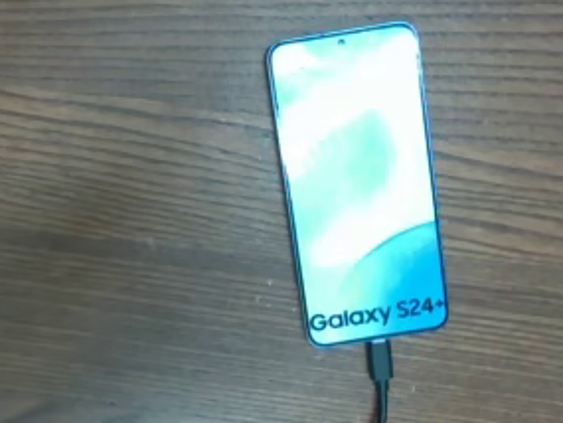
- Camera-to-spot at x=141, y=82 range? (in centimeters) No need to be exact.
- 32 cm
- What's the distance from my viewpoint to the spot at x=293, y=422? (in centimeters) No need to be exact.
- 35 cm
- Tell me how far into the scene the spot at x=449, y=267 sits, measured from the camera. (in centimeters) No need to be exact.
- 35 cm
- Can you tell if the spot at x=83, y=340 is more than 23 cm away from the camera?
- Yes
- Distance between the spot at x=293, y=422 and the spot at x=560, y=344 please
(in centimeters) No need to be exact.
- 15 cm
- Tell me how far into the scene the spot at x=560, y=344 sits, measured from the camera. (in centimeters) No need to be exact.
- 37 cm
